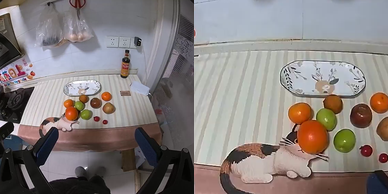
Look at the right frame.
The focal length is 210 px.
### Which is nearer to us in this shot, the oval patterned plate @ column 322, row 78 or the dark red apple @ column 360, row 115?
The dark red apple

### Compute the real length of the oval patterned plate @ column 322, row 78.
286 millimeters

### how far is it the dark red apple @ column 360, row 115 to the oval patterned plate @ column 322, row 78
202 millimeters

